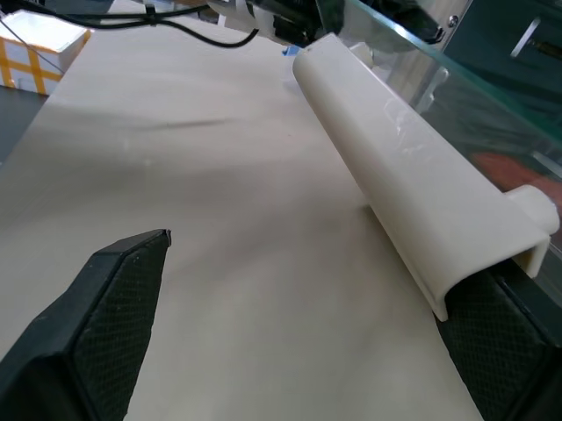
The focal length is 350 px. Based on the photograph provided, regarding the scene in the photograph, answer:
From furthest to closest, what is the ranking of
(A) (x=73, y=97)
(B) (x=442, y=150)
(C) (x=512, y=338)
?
(A) (x=73, y=97) → (B) (x=442, y=150) → (C) (x=512, y=338)

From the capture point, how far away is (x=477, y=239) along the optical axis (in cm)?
7.1

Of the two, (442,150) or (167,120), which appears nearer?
(442,150)

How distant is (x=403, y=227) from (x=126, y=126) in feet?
1.027

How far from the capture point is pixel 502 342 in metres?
0.063

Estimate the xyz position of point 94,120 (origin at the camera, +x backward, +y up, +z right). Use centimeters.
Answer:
(-32.4, 8.5, -17.2)

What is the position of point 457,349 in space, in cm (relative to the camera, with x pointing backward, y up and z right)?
(-7.4, -3.0, 3.9)

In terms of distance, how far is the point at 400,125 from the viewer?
95 millimetres

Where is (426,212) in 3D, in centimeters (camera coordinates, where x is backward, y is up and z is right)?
(-7.8, -0.1, 3.4)

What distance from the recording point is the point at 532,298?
0.062m

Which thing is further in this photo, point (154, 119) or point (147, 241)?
point (154, 119)

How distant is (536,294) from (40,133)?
34.8 centimetres

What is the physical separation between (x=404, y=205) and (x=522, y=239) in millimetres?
24

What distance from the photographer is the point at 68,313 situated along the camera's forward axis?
0.060 meters

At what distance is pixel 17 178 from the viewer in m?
0.244

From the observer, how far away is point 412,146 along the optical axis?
3.52 inches

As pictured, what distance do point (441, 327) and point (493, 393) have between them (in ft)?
0.059

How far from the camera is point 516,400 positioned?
0.060 metres

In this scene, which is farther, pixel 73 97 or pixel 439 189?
pixel 73 97

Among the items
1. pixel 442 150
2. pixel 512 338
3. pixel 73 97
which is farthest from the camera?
pixel 73 97

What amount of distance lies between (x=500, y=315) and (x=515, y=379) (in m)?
0.011

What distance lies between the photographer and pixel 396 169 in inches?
3.46
